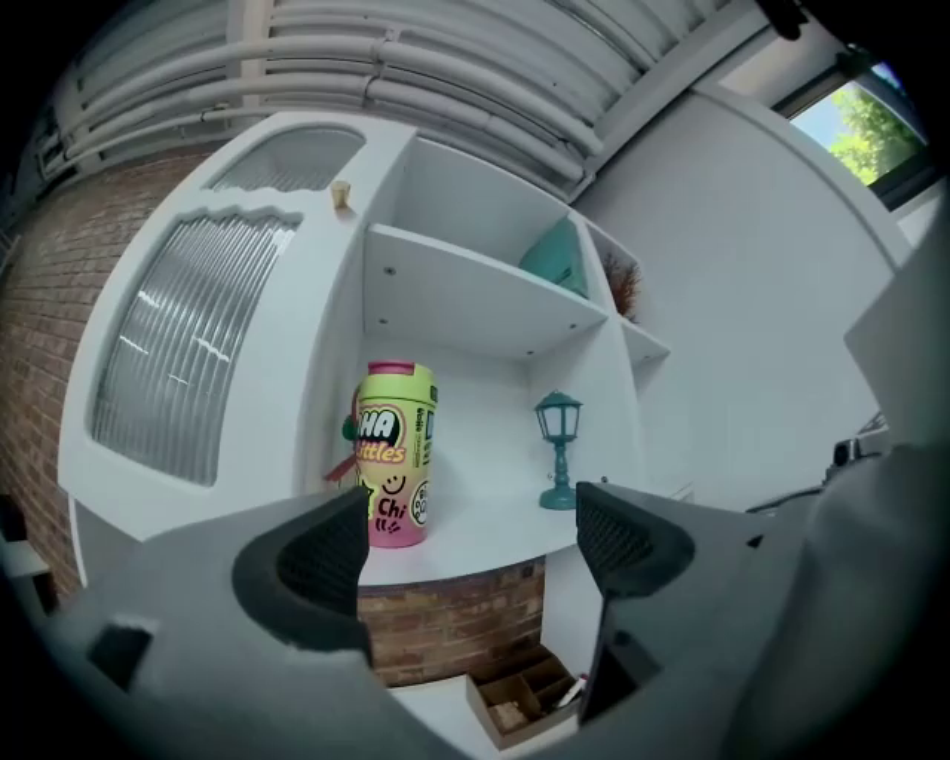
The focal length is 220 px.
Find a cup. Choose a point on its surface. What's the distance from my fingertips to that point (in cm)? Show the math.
Where the fingertips would meet: pixel (490, 480), depth: about 11.0 cm
Cup: pixel (392, 453), depth: about 18.7 cm
Forward = object depth - fingertip depth = 18.7 - 11.0 = 7.7 cm
Right of the fingertips: about -8.2 cm
Down from the fingertips: about 1.4 cm
Distance = sqrt(forward^2 + right^2 + down^2) = sqrt(7.7^2 + (-8.2)^2 + 1.4^2) = 11.3 cm
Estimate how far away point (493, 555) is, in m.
0.170
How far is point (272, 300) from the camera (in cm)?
12.9
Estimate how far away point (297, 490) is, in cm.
11.2
